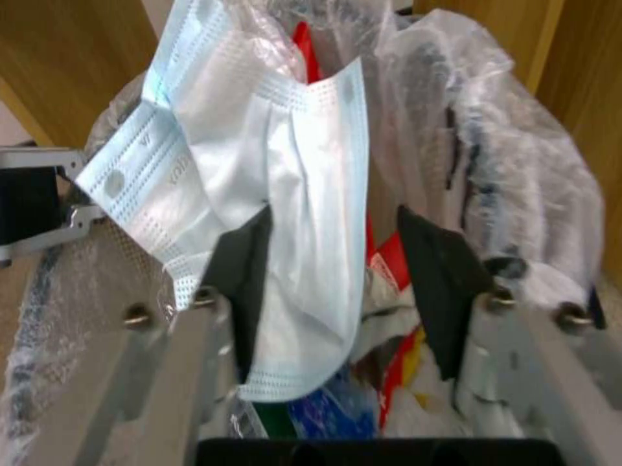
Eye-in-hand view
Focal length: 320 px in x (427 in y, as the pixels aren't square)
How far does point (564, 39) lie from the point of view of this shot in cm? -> Approx. 37.4 cm.
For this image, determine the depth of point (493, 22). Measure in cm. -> Approx. 47.3 cm.
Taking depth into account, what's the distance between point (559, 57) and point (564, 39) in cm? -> Approx. 1.6 cm.
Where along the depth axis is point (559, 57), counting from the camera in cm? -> Approx. 38.5 cm.
